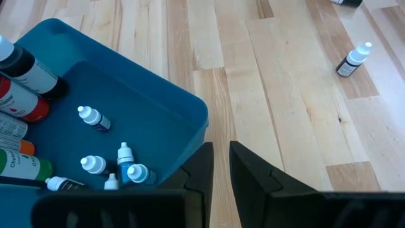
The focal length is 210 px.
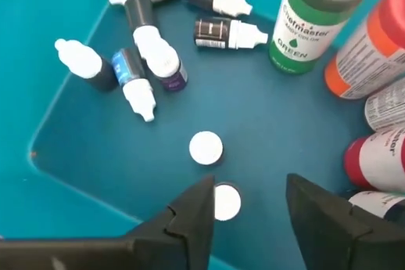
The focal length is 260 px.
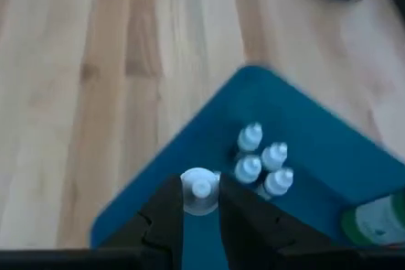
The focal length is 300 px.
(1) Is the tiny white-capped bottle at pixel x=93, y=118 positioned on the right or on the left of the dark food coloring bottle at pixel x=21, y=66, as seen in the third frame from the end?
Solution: right
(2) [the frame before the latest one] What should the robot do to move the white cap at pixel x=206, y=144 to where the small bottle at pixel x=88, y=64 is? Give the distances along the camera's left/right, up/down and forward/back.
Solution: left: 69 mm; up: 45 mm; forward: 19 mm
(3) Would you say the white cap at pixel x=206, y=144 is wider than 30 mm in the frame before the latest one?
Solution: nope
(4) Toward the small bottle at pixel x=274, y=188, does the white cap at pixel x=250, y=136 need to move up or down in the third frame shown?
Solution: down
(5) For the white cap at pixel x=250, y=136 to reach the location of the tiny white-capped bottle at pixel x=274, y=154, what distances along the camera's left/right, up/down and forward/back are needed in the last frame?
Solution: right: 17 mm; down: 13 mm; back: 7 mm
